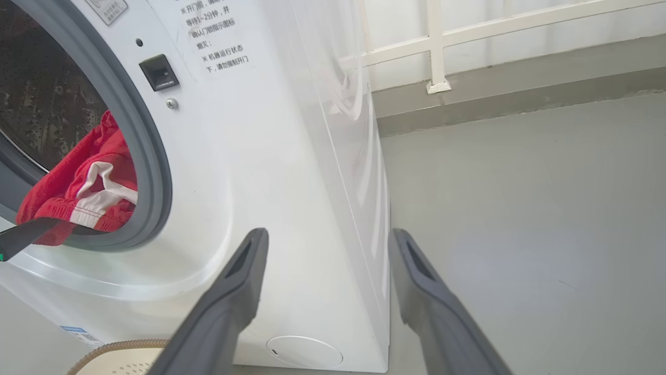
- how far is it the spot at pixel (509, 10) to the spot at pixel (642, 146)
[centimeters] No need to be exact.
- Best guess: 43 cm.
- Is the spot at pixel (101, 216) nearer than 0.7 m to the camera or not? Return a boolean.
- true
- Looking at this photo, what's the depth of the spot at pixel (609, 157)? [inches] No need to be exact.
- 24 in or so.
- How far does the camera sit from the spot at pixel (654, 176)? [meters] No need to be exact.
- 0.54 m, roughly.
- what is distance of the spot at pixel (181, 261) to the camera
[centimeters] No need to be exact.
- Roughly 32 cm.
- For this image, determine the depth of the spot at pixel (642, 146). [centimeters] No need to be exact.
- Around 61 cm.
